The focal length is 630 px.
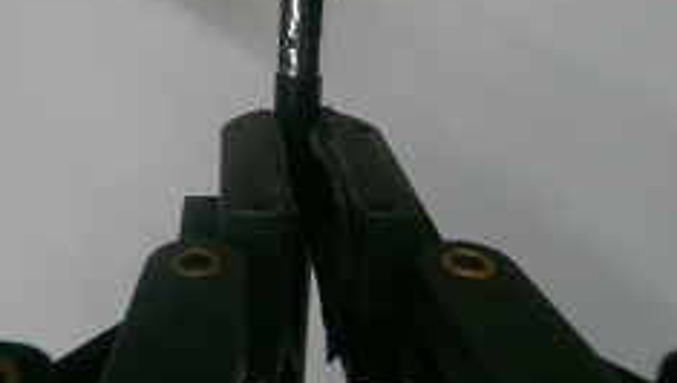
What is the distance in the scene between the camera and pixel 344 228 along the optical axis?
82 millimetres

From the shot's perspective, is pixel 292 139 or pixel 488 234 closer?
pixel 292 139

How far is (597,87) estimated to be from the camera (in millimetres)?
219

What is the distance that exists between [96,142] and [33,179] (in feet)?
0.09

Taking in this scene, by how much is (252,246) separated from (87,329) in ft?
0.49

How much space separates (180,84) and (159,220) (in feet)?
0.17

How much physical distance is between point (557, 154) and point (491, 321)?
0.16m

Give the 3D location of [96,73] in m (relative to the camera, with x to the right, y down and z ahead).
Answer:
(-0.096, -0.047, 0.234)

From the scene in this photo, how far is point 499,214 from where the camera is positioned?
208mm

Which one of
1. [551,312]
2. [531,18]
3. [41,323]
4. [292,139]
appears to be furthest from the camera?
[531,18]

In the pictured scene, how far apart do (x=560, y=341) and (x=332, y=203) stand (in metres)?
0.03

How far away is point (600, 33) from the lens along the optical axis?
0.739 ft

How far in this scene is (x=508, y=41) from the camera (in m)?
0.23

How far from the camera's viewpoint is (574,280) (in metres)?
0.20

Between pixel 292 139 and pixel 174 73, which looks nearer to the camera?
pixel 292 139

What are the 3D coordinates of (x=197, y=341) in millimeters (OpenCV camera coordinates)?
(-14, 14, 60)

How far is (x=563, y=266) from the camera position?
0.20 meters

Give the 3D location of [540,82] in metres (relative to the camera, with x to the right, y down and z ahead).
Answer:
(0.067, -0.037, 0.221)

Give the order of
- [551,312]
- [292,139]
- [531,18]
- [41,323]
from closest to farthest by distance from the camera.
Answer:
[551,312]
[292,139]
[41,323]
[531,18]

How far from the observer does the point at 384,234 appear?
0.258 feet

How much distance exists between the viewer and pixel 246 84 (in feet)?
0.75

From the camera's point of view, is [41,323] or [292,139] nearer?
[292,139]

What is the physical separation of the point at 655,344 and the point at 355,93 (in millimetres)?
116
